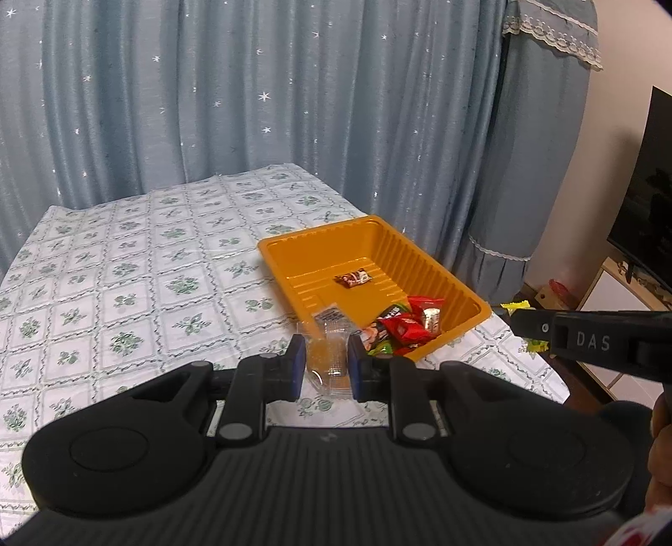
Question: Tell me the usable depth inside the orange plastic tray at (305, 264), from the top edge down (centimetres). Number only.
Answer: 6.5

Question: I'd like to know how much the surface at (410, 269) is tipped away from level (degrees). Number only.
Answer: 75

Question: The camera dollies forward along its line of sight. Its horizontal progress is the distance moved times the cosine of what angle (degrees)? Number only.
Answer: 38

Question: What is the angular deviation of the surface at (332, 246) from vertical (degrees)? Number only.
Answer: 17

